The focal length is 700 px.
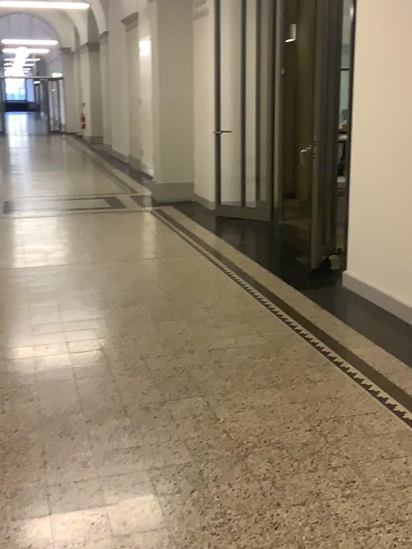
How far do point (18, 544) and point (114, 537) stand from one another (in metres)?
0.32

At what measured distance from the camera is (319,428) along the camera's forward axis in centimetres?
326

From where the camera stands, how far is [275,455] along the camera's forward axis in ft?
9.95

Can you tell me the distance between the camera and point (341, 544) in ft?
8.08

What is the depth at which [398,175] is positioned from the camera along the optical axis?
4.69 m

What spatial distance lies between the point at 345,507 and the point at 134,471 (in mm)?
844

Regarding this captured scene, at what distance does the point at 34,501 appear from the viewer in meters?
2.71

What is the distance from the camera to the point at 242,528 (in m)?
2.56

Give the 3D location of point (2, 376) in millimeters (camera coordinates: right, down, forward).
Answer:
(-1093, 542, 3830)

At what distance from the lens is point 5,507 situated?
2.67 m

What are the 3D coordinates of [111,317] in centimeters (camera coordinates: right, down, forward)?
(-64, 28, 474)

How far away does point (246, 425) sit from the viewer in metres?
3.29

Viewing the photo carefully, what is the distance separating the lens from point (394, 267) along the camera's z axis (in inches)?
190

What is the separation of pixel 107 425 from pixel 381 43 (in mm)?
3148

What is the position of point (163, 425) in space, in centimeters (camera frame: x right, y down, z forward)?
(-19, 69, 330)
